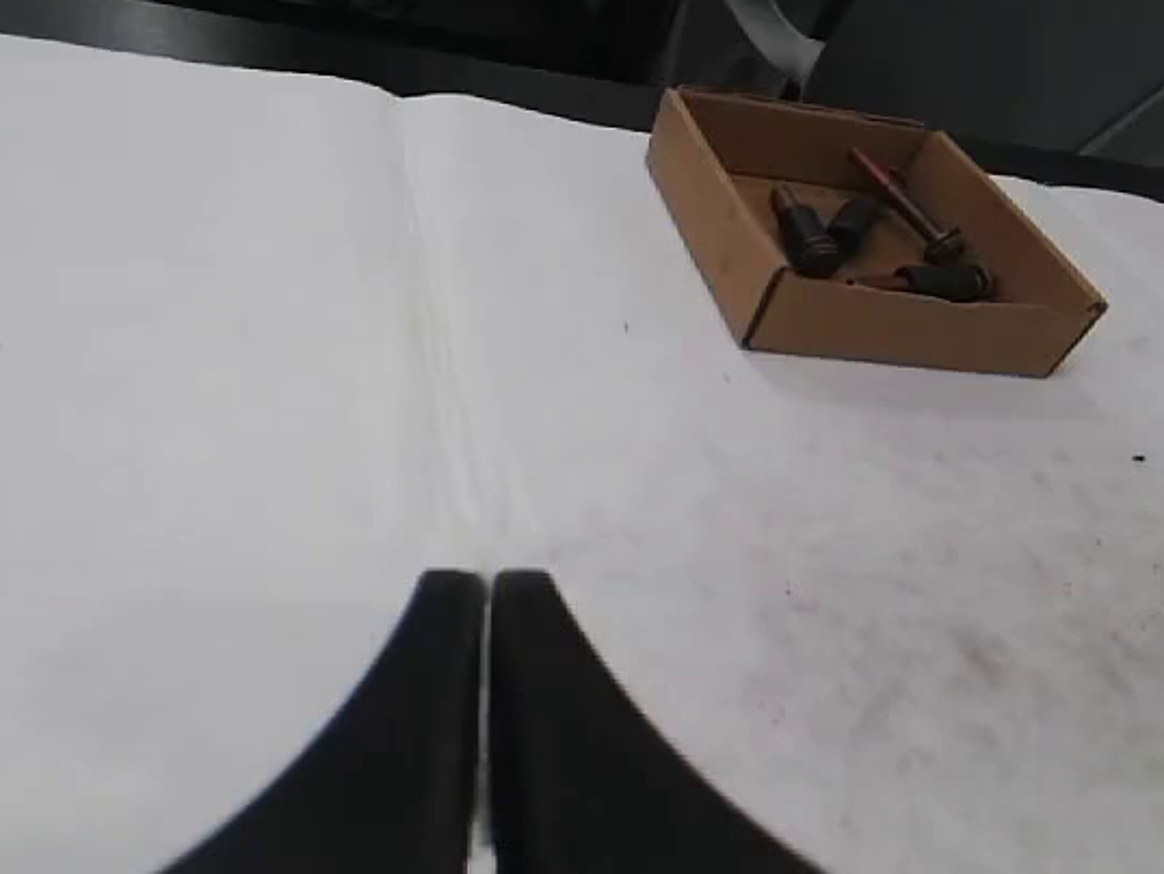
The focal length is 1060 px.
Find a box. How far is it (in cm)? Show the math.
Pixel: (769, 308)
Endpoints: (670, 211), (1075, 269)
Size in the image = √((1075 − 670)² + (269 − 211)²) = 409 px
Real size ≈ 17.2 cm
Distance from the camera = focal length × real size ÷ size in the image = 1060 × 17.2 ÷ 409 = 44.6 cm
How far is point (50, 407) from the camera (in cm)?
31.4
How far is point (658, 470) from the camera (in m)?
0.354
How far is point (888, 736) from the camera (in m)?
0.291
